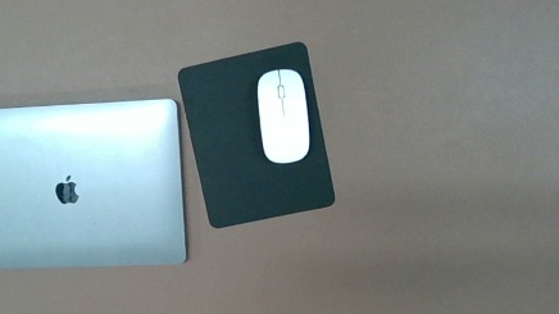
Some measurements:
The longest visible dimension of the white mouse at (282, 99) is 0.111 m.
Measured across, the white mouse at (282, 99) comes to 0.057 m.
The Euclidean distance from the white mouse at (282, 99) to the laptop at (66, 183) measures 0.298 m.
